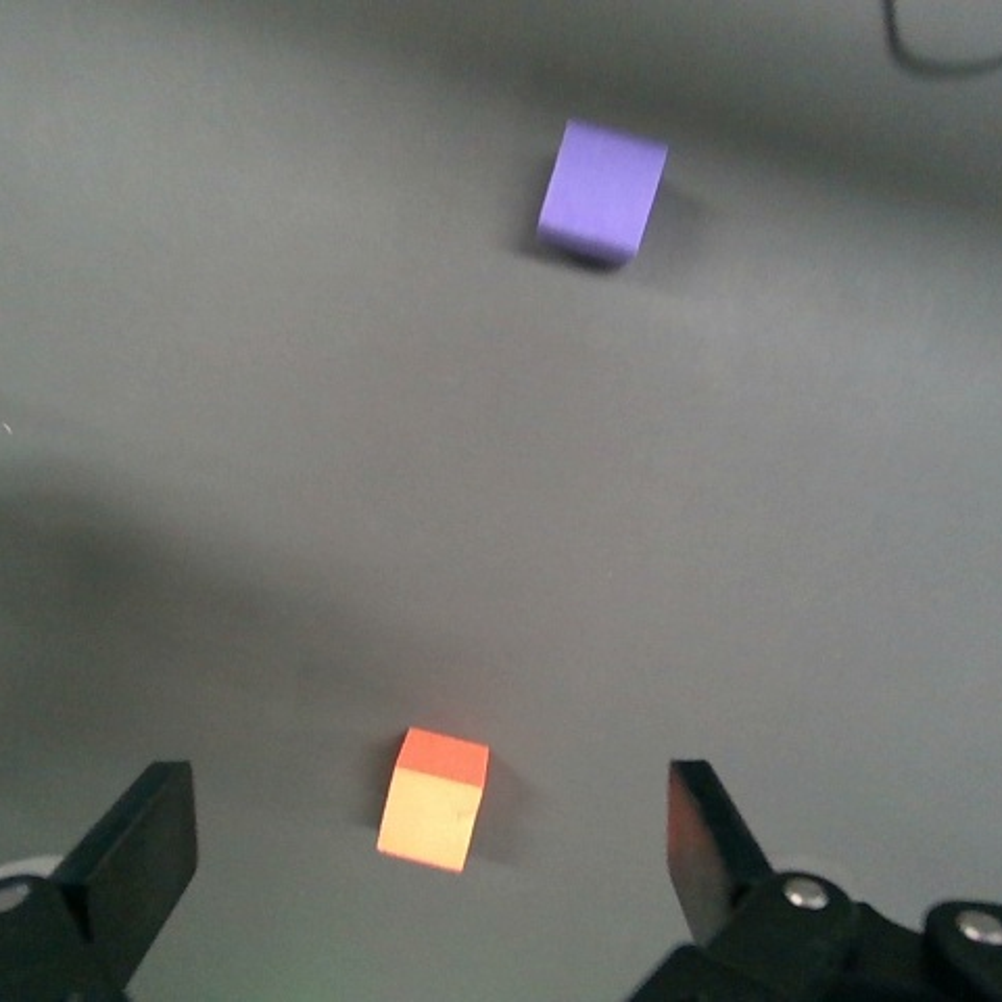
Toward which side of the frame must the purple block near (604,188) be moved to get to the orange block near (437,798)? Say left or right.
left
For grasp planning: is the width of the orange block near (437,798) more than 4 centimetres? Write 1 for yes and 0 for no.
1
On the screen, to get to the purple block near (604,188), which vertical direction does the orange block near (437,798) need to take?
up
